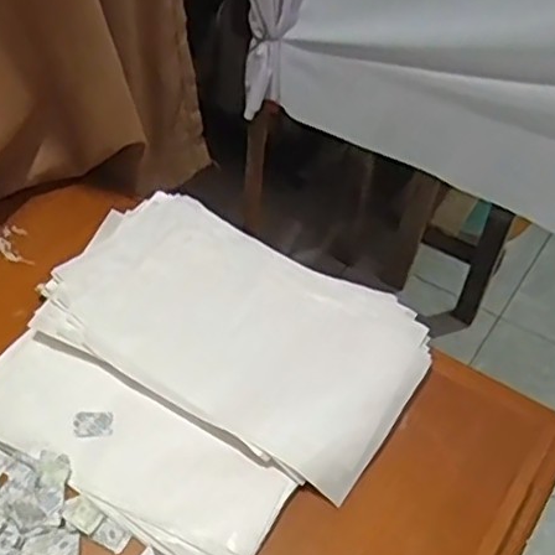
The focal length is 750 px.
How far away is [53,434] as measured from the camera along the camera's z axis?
78.7cm

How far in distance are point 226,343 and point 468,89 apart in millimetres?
496

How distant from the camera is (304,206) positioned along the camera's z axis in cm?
214.4

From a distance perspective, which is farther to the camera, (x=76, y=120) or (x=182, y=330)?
(x=76, y=120)

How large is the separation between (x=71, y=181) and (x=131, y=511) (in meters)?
0.50

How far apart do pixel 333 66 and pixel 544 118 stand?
31.1 cm

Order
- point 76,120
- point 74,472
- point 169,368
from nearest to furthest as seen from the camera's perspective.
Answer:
point 74,472 < point 169,368 < point 76,120

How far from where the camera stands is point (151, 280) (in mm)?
903

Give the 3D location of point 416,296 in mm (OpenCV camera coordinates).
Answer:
(376, 54, 2070)

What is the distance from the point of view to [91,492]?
0.75m

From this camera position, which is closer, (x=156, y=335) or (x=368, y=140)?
(x=156, y=335)

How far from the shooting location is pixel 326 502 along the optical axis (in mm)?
755

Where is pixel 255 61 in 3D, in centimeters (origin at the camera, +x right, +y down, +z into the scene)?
(-3.5, -33.8, 121.7)

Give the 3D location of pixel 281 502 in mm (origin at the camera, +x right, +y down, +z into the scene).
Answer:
(5, 227, 749)

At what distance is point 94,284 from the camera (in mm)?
889

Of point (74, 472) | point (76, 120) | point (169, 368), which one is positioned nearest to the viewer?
point (74, 472)

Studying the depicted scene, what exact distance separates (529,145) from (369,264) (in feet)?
3.30

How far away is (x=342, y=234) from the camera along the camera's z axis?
2024mm

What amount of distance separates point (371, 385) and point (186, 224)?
32.3 cm

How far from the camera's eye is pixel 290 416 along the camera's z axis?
80.7 cm

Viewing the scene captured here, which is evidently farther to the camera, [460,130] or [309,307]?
[460,130]

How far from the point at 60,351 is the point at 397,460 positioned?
0.40 m

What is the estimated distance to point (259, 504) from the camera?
74.2 cm
